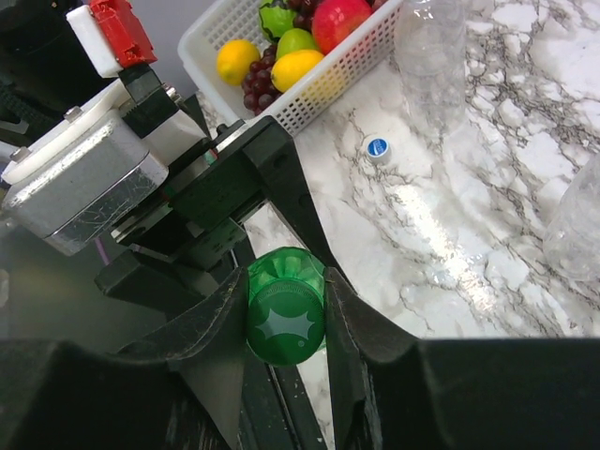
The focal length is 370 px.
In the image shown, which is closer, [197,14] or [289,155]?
[289,155]

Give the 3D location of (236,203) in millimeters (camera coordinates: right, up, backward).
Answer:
(-33, 12, -187)

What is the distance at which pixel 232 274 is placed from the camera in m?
0.134

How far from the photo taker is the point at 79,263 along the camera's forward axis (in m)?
0.660

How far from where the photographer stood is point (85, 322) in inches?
23.82

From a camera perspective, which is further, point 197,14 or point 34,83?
point 197,14

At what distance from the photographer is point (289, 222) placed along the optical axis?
0.194 metres

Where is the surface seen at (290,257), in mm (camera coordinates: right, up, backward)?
(-5, -13, -162)

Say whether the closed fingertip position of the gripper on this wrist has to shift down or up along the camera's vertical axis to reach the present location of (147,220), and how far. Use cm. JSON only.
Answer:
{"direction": "up", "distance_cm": 2.2}

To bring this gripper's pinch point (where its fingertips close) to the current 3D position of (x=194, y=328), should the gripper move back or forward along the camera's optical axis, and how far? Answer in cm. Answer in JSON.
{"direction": "back", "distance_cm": 6.4}

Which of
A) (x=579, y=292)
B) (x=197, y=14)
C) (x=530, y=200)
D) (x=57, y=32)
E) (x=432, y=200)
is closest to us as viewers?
(x=57, y=32)

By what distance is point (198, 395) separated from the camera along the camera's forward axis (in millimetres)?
74

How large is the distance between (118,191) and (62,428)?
8.9 cm

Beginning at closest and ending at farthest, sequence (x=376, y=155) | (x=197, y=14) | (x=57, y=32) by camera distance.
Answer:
(x=57, y=32) < (x=376, y=155) < (x=197, y=14)

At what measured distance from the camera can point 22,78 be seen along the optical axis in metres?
0.157

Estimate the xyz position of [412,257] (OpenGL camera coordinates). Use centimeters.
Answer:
(12.7, -3.5, -42.2)

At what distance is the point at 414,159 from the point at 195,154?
1.169ft

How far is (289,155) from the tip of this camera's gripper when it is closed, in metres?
0.056

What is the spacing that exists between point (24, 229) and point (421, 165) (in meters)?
0.802

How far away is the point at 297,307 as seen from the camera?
12.7 cm

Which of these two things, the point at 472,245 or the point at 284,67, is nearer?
the point at 472,245

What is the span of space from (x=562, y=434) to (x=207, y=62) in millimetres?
646

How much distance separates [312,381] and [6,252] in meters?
0.735

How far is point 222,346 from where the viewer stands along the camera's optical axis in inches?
3.73

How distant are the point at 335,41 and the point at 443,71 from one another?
0.535 feet

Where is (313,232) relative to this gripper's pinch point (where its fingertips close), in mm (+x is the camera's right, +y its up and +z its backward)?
(12, 16, -50)

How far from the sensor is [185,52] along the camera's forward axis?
0.561m
